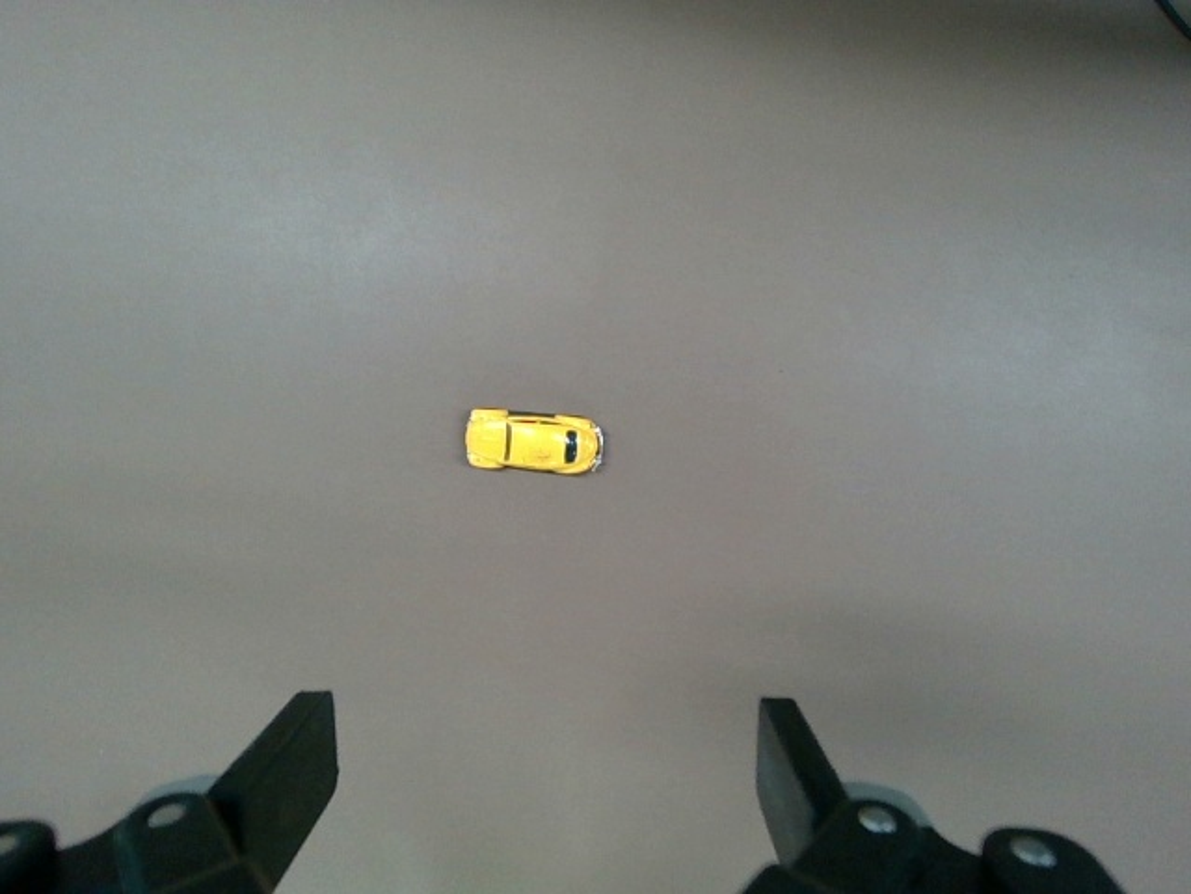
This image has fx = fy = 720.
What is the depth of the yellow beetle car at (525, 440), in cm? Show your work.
True span ≈ 10.7 cm
Edge pixels: (465, 436), (601, 446)
Span in the image = √((601 − 465)² + (446 − 436)²) = 136 px
Depth = focal length × true span ÷ span in the image = 720 × 10.7 ÷ 136 = 56.6 cm
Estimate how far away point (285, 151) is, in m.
0.577
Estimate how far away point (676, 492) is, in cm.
59.9
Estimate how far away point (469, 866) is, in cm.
64.0
